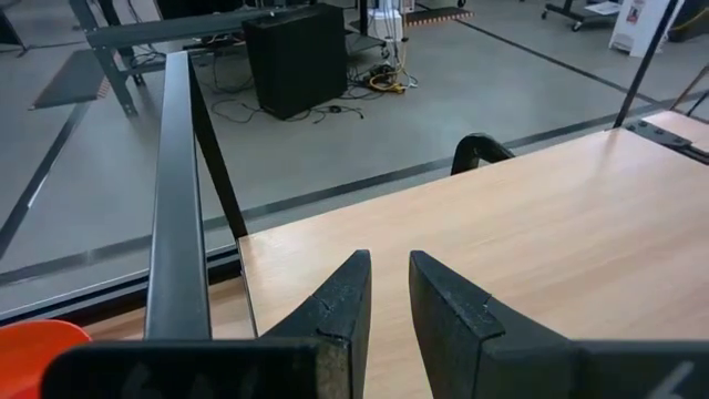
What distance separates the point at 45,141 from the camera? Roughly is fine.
It's roughly 226 centimeters from the lens.
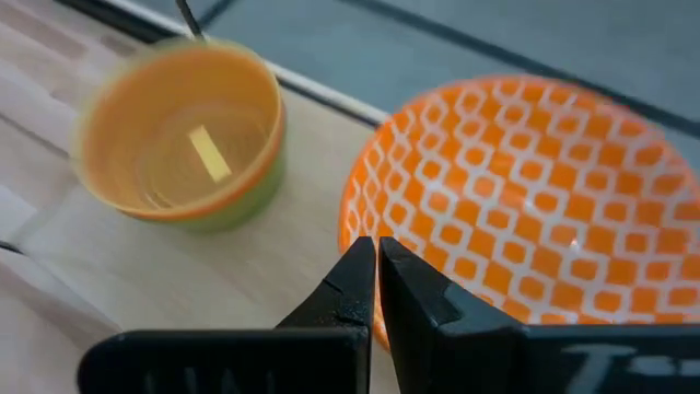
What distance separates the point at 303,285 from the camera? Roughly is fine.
It's roughly 22 centimeters from the lens.
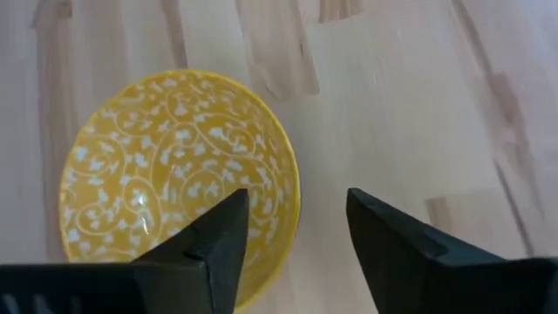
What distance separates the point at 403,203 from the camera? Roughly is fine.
It's roughly 17 centimeters from the lens.
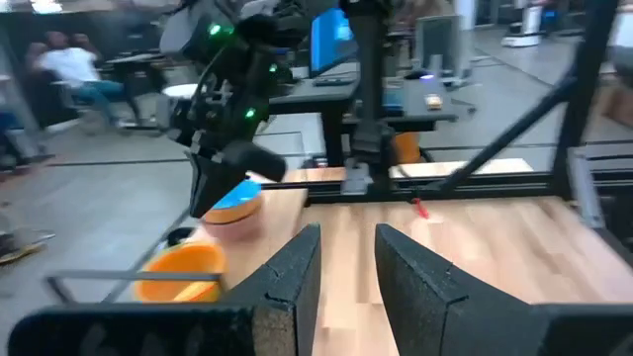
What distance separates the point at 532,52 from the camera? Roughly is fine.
It's roughly 542 centimeters from the lens.
